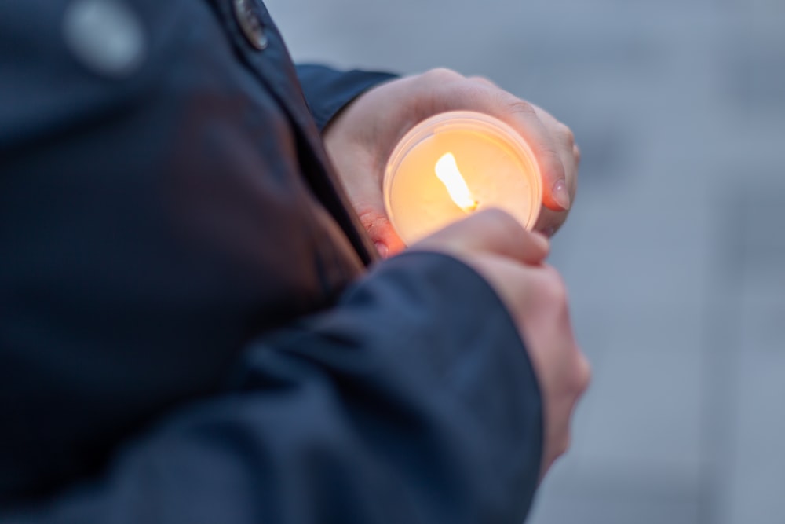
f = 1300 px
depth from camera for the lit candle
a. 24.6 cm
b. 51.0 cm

b. 51.0 cm

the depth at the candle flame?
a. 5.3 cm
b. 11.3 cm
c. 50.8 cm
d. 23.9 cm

c. 50.8 cm

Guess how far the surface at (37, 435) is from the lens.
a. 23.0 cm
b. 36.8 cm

b. 36.8 cm

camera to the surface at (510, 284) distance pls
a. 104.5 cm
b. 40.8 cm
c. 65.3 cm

b. 40.8 cm

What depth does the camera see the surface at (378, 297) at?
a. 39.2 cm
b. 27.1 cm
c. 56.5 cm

a. 39.2 cm

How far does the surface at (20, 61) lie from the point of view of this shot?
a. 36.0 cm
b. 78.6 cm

a. 36.0 cm

